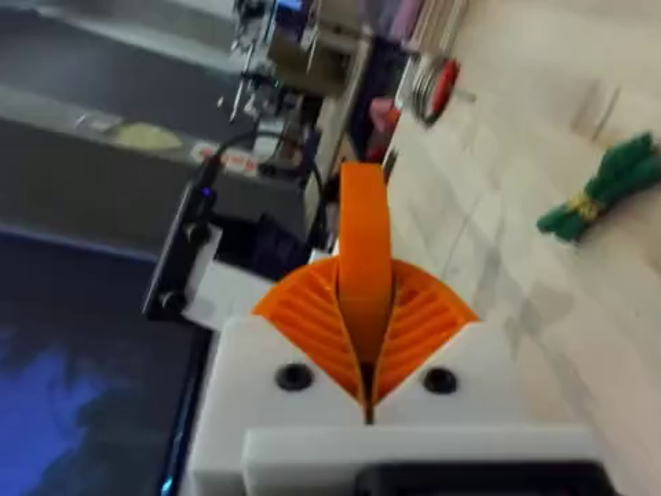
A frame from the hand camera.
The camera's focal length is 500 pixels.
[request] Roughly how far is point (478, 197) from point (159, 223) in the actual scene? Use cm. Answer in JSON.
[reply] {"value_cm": 293.0}
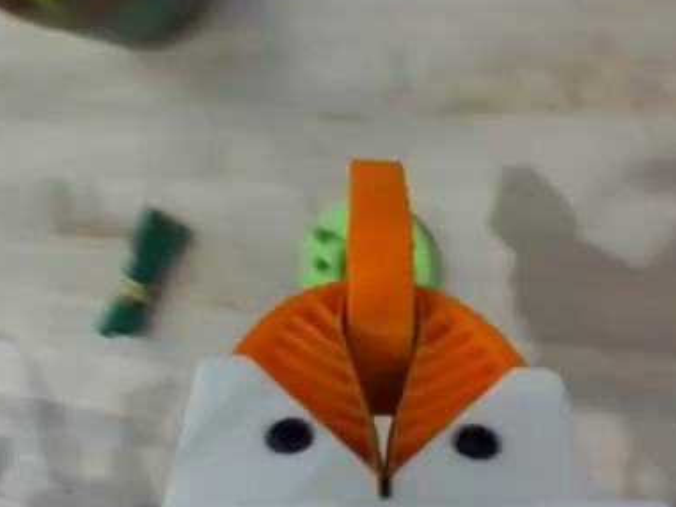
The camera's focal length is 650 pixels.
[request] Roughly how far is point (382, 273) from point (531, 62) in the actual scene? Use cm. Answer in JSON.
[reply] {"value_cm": 29.4}
